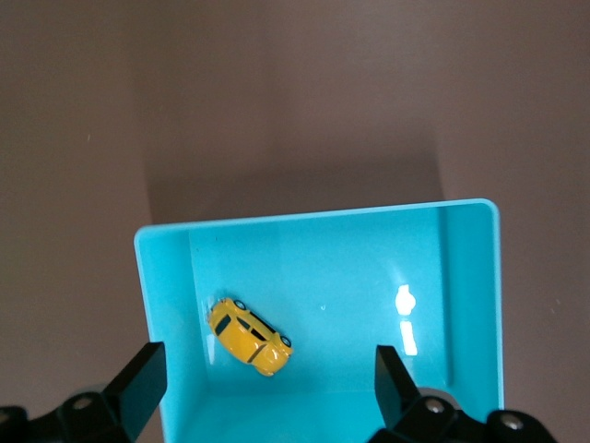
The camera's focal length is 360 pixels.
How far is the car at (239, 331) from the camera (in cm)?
41.2
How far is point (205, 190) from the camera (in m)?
0.417
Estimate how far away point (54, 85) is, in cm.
41.5
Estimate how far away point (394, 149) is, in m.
0.395
